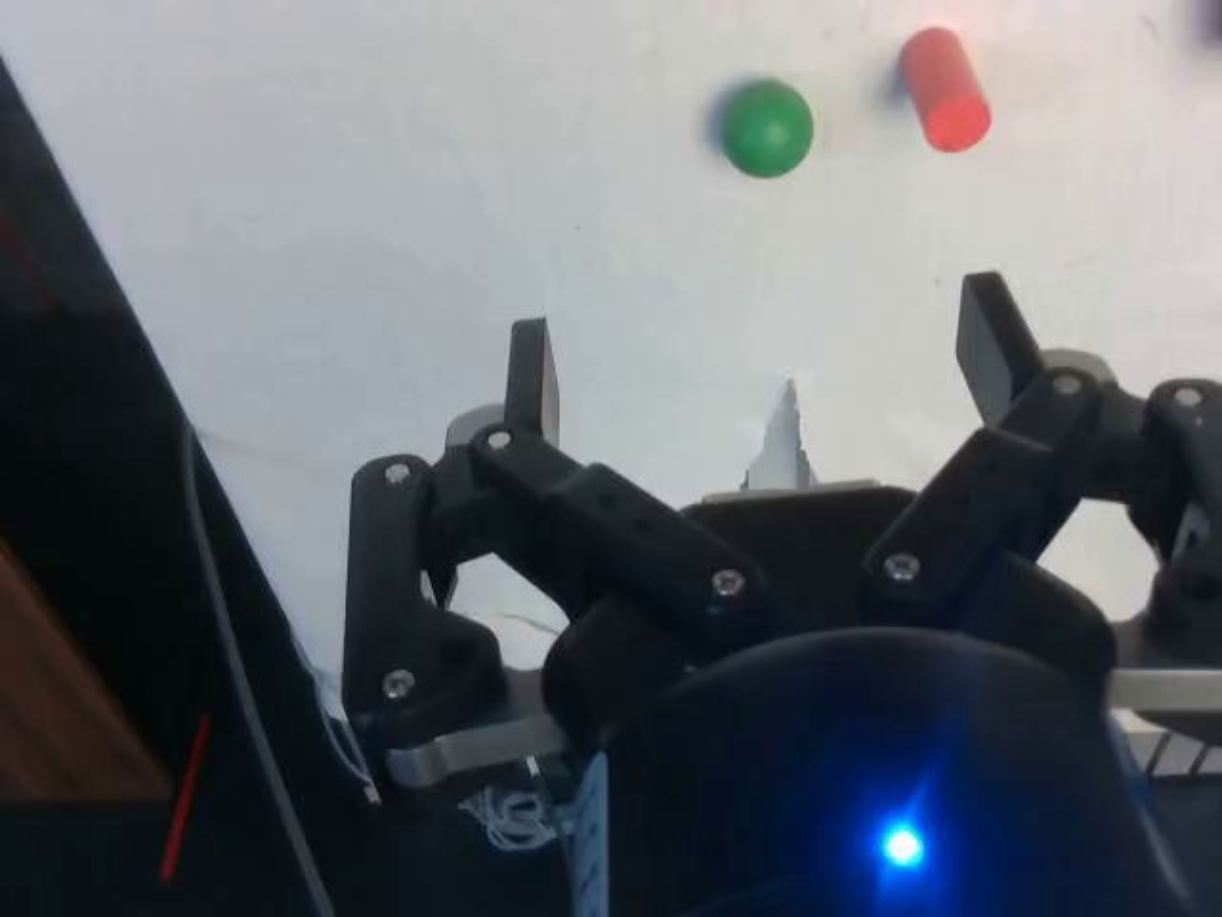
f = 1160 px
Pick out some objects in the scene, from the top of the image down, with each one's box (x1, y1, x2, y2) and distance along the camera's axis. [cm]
1. red cylinder: [901, 27, 991, 153]; 50.2 cm
2. green ball: [722, 80, 813, 178]; 53.2 cm
3. brown wooden board: [0, 543, 172, 802]; 114.3 cm
4. red stick: [160, 714, 210, 885]; 112.9 cm
5. white cable bundle: [458, 787, 558, 854]; 104.0 cm

